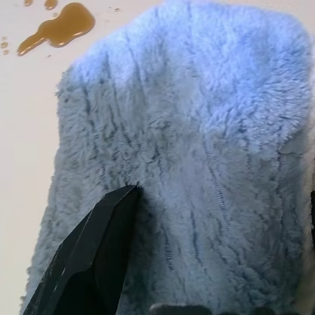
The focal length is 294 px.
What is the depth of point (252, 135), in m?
0.113
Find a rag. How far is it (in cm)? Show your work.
Location: (190, 148)
Endpoints: (54, 162), (310, 204)
Apparent size = √((310 − 54)² + (204 − 162)²) = 259 px
Real size ≈ 11.2 cm
Distance from the camera = focal length × real size / apparent size = 294 × 11.2 / 259 = 12.7 cm
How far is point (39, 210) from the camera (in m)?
0.148
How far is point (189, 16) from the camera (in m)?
0.125
